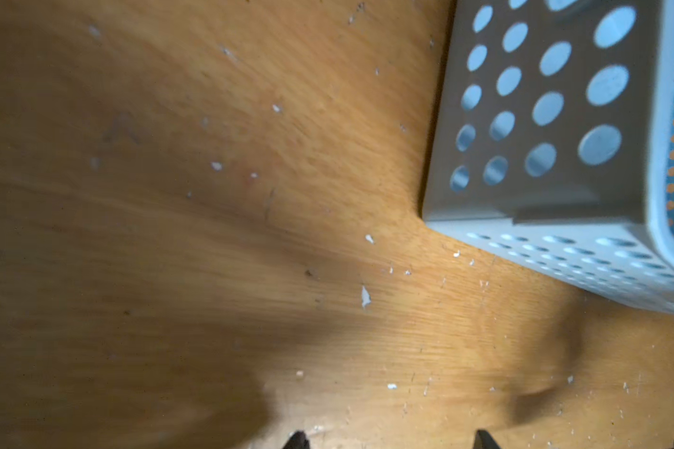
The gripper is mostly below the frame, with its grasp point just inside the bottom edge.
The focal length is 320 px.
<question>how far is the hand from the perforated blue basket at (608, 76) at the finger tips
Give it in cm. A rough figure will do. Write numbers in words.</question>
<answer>eleven centimetres</answer>
